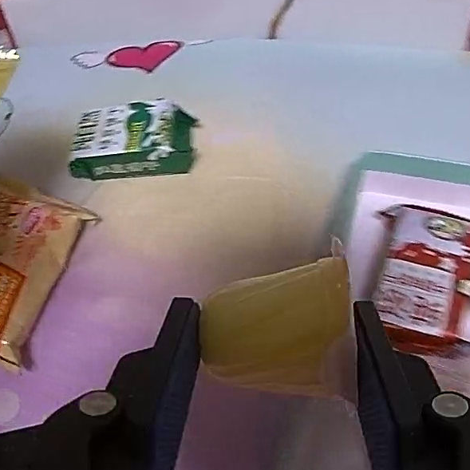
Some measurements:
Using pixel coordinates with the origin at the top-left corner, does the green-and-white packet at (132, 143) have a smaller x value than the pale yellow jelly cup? Yes.
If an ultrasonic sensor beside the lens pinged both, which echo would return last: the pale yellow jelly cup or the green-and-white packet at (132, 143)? The green-and-white packet.
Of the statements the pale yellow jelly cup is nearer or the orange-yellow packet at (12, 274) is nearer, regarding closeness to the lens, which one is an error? The orange-yellow packet is nearer.
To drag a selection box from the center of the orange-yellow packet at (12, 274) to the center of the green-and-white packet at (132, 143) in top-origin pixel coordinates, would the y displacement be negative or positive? Negative.
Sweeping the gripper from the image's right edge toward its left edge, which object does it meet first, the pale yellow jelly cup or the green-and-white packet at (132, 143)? The pale yellow jelly cup.
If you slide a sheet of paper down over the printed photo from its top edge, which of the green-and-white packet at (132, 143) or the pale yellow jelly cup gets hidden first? The green-and-white packet.
